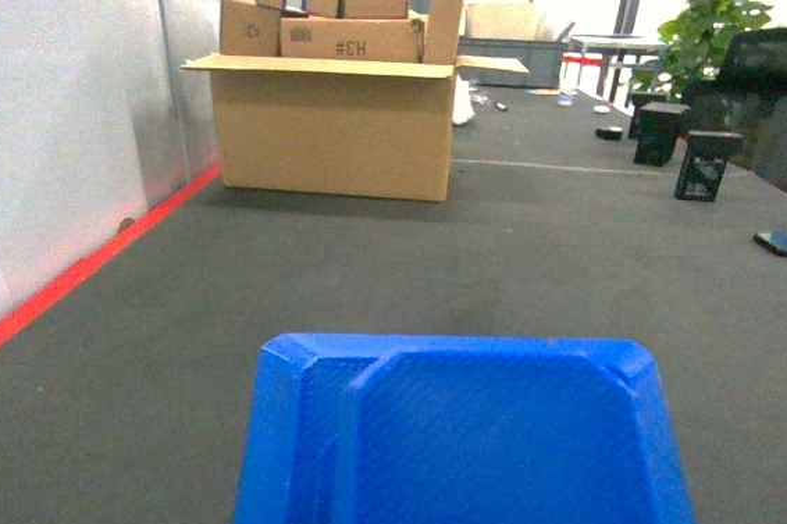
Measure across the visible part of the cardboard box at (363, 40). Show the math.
Actual span: about 26.1 cm
Opposite edges: (281, 39), (421, 41)
Span in pixels = sqrt((421 - 281)^2 + (41 - 39)^2) = 140 px
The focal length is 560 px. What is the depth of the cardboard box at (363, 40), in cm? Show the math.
Depth = focal length * actual span / span in pixels = 560 * 26.1 / 140 = 104.4 cm
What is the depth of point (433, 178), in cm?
110.1
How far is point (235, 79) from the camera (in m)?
1.051
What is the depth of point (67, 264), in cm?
83.2
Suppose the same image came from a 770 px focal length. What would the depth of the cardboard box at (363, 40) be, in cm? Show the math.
Depth = focal length * actual span / span in pixels = 770 * 26.1 / 140 = 143.6 cm
